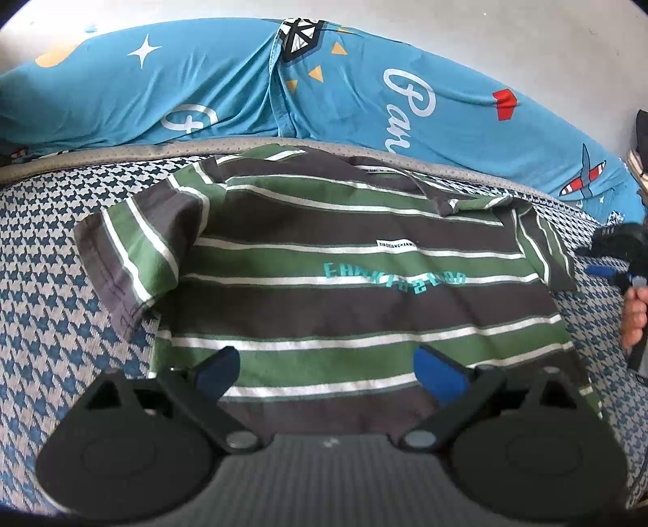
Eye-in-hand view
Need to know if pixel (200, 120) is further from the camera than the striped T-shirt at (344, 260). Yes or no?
Yes.
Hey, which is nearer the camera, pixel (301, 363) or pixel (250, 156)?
Pixel (301, 363).
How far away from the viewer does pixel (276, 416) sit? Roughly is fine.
Approximately 16cm.
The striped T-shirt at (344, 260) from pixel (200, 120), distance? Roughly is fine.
Approximately 26cm.
